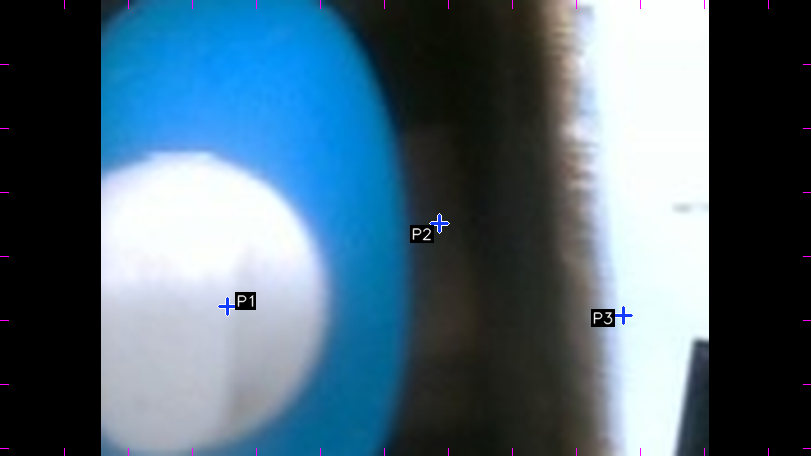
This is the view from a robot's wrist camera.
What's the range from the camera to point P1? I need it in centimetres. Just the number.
10.2
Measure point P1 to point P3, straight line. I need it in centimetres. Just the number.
22.0
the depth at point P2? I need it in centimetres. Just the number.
30.0
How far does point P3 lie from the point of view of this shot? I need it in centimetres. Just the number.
30.6
